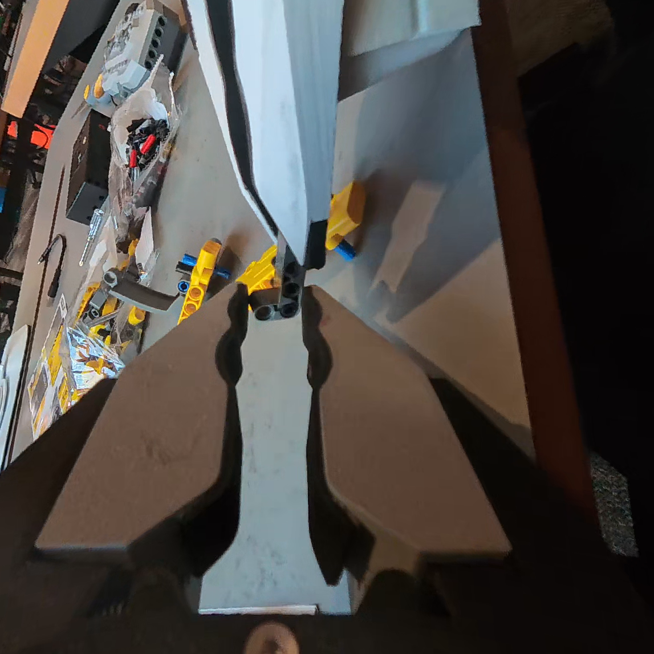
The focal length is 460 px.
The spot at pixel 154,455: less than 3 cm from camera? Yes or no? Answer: No.
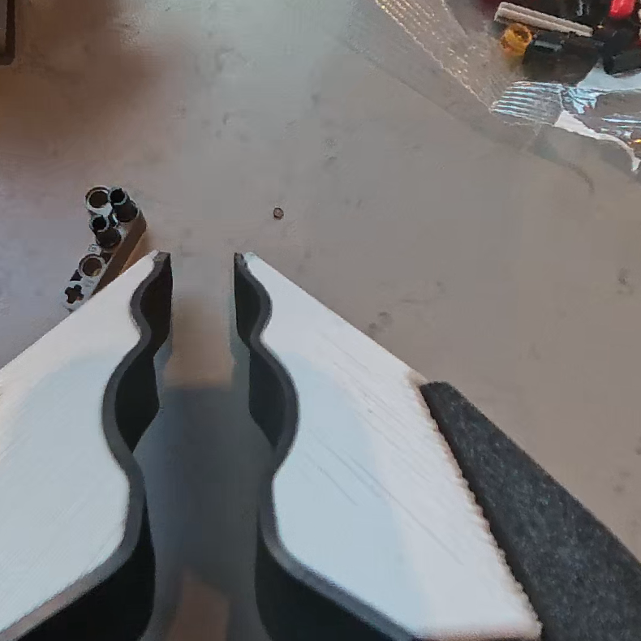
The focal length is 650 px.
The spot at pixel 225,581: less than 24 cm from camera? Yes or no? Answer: Yes.
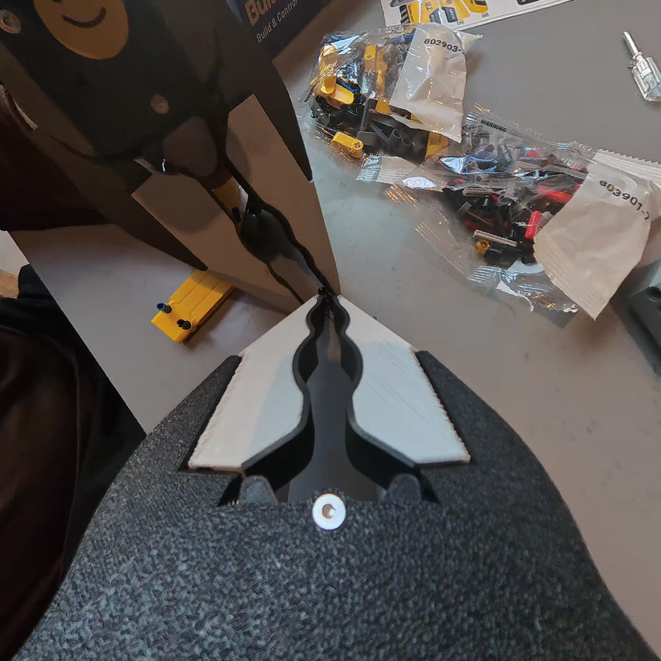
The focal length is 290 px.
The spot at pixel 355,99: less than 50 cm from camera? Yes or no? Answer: Yes.
